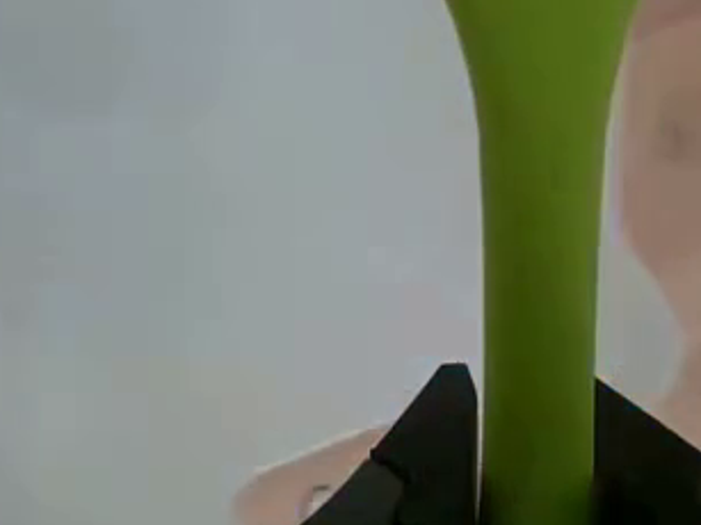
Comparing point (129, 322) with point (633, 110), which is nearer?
point (129, 322)

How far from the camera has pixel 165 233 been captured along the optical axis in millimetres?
183

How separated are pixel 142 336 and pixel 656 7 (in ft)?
0.565

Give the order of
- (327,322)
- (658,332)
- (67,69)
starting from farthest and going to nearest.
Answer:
1. (658,332)
2. (327,322)
3. (67,69)

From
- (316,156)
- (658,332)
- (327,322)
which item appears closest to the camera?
(316,156)

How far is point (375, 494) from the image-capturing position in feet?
0.223

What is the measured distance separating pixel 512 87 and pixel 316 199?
130 millimetres

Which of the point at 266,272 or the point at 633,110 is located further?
the point at 633,110

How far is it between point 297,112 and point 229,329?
0.200ft

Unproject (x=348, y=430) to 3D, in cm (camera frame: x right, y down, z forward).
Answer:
(0.0, 5.3, 23.5)

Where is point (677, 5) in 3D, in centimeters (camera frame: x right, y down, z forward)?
(9.9, -7.8, 21.4)

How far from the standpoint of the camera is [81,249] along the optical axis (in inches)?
6.98

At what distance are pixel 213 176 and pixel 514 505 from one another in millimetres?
128

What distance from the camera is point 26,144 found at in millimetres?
163

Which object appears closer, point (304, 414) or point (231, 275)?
point (231, 275)

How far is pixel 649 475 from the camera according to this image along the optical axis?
0.221 feet

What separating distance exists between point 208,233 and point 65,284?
0.112ft

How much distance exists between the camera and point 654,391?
0.295 metres

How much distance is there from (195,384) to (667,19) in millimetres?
174

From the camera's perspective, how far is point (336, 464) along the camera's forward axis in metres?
0.239

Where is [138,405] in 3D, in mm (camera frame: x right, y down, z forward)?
(-55, 37, 201)

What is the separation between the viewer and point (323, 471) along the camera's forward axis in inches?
9.39

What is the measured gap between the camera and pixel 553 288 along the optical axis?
0.225 ft
